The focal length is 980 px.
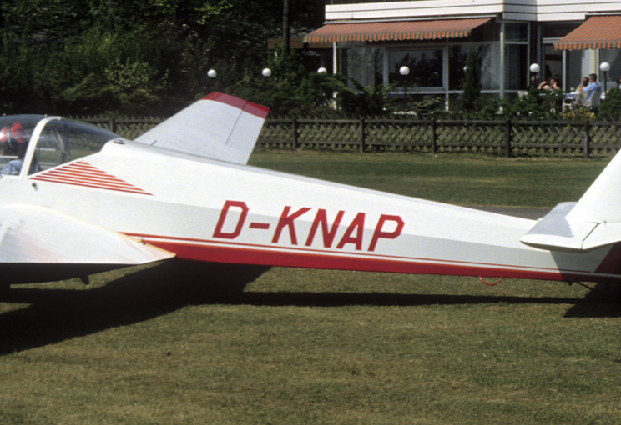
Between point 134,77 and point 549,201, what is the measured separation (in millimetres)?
19962

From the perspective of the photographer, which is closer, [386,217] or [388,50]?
[386,217]

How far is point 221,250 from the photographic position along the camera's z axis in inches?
368

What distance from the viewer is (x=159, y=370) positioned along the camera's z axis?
746 cm

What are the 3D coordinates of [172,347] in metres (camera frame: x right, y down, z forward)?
(-1.16, 1.13, 8.19)

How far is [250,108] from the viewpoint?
14631mm

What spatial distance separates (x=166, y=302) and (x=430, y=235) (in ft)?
9.37

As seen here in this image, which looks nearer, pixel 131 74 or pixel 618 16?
pixel 131 74

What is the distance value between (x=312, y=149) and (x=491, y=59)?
1556 centimetres

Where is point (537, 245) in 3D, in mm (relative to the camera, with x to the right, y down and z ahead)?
(1905, 277, 8464)

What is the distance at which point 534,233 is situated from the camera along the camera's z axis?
862cm

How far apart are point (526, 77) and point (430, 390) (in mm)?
38675

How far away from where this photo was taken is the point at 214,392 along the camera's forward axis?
22.5ft

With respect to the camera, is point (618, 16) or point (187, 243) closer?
point (187, 243)

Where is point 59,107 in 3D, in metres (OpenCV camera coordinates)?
(-8.70, -3.66, 33.45)

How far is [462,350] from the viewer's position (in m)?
8.05

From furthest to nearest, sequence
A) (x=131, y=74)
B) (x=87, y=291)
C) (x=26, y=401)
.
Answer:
(x=131, y=74), (x=87, y=291), (x=26, y=401)

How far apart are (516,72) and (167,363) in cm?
3800

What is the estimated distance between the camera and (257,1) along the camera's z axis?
54.2 m

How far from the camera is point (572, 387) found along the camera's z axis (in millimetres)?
7034

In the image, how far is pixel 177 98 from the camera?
3691 cm

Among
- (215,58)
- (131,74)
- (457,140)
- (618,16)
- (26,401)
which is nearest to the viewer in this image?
(26,401)

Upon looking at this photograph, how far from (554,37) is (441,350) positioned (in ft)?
128
